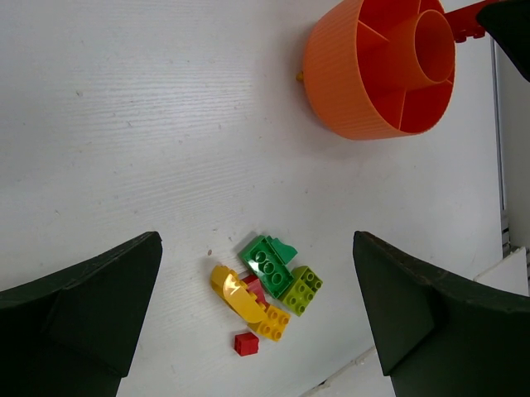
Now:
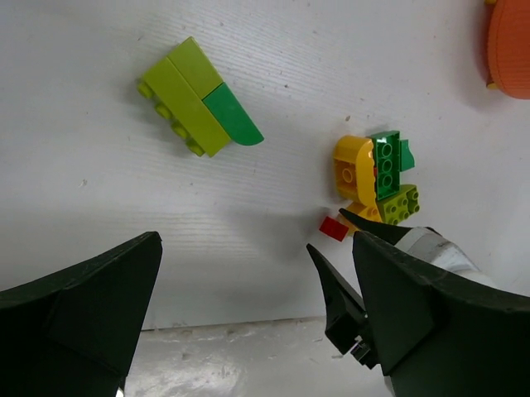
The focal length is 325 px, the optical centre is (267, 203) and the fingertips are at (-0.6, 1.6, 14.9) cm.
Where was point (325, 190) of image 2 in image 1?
[222, 317]
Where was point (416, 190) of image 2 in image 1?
[309, 270]
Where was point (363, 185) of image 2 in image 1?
[243, 311]
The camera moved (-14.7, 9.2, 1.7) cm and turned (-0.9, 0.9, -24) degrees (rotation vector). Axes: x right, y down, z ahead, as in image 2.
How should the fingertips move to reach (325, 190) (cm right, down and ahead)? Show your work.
Match in image 1: (222, 317)
Lens distortion: small
Corrected for the turn = (222, 317) rotated by (0.9, -0.9, 24) degrees = (176, 283)
Disparity in x = 176 - 325 = -149 px
Pixels from centre = 176 - 267 = -91 px
Depth = (focal length · move right - pixels from centre · move ahead) / disparity = (325 · (-14.7) - (-91) · 1.7) / (-149) = (-4777.5 - (-154.7)) / (-149) = -4622.8 / (-149) = 31.0 cm
Right of the camera = (x - centre x) · depth / focal length = (325 - 267) · 31.0 / 325 = 5.5 cm
Down from the camera = (y - centre y) · depth / focal length = (190 - 203) · 31.0 / 325 = -1.2 cm
From the fingertips = (right, down, depth) - fingertips = (5.5, -1.2, 31.0) - (-0.6, 1.6, 14.9) = (6.1, -2.8, 16.1) cm
Between the fingers? no
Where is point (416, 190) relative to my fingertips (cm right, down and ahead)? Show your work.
Match in image 1: (309, 270)
Lens distortion: small
Corrected for the turn = (309, 270) rotated by (0.9, -0.9, 24) degrees = (274, 275)
Disparity in x = 274 - 416 = -142 px
Pixels from centre = 274 - 267 = 7 px
Depth = (focal length · move right - pixels from centre · move ahead) / disparity = (325 · (-14.7) - 7 · 1.7) / (-142) = (-4777.5 - 11.9) / (-142) = -4789.4 / (-142) = 33.7 cm
Right of the camera = (x - centre x) · depth / focal length = (416 - 267) · 33.7 / 325 = 15.5 cm
Down from the camera = (y - centre y) · depth / focal length = (190 - 203) · 33.7 / 325 = -1.3 cm
From the fingertips = (right, down, depth) - fingertips = (15.5, -1.3, 33.7) - (-0.6, 1.6, 14.9) = (16.1, -2.9, 18.8) cm
Between the fingers? no
